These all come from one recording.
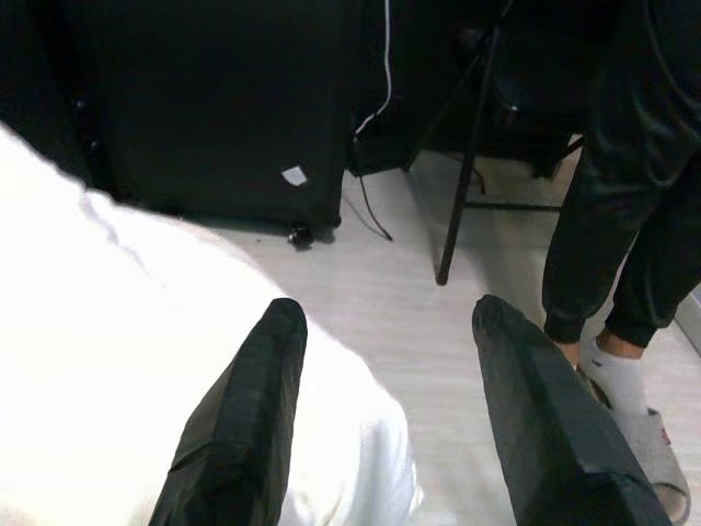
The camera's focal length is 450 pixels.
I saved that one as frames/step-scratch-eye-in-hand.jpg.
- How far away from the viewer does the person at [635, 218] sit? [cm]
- 58.9 cm
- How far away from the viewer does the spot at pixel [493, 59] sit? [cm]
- 74.2 cm
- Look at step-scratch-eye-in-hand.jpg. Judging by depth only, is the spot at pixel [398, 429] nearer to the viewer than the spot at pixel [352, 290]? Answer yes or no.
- yes
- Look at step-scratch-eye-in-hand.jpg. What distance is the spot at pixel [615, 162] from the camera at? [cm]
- 56.0 cm
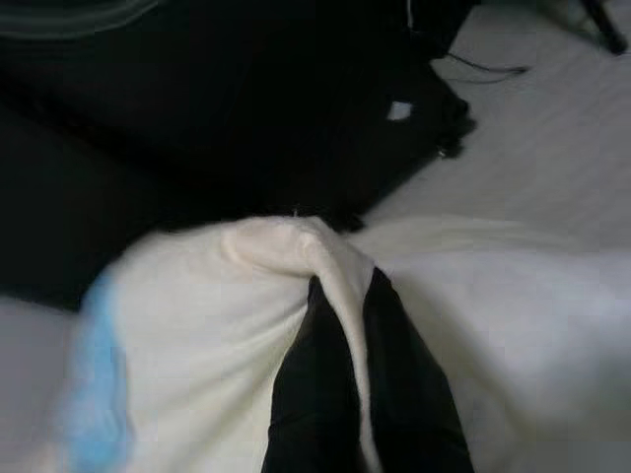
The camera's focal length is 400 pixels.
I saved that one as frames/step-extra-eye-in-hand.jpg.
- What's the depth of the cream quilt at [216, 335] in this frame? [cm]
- 11.5 cm
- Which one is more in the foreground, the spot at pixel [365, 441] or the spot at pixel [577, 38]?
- the spot at pixel [365, 441]
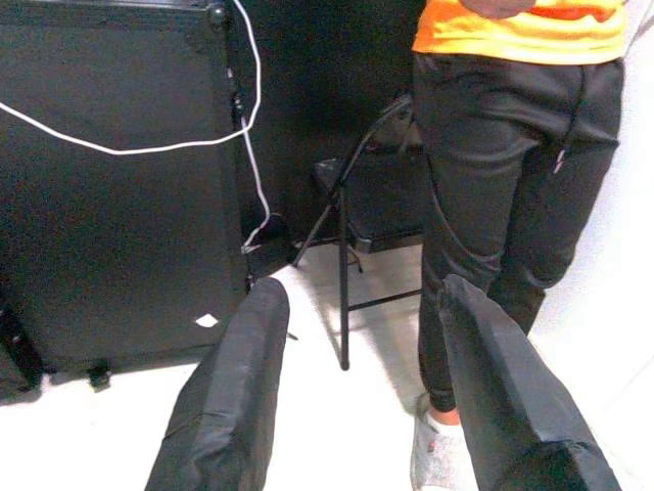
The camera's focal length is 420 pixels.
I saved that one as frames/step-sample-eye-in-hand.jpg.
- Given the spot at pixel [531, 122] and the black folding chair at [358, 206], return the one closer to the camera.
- the spot at pixel [531, 122]
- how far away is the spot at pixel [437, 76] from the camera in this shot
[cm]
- 59.6 cm
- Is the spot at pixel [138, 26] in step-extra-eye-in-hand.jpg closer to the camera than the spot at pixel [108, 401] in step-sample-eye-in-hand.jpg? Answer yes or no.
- yes
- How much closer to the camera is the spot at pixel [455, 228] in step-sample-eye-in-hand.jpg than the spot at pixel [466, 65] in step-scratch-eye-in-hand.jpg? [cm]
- 20.1 cm
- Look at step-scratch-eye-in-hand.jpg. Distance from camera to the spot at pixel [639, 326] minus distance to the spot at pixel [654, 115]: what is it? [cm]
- 23.1 cm
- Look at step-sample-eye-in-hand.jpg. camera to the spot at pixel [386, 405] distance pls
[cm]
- 99.4 cm
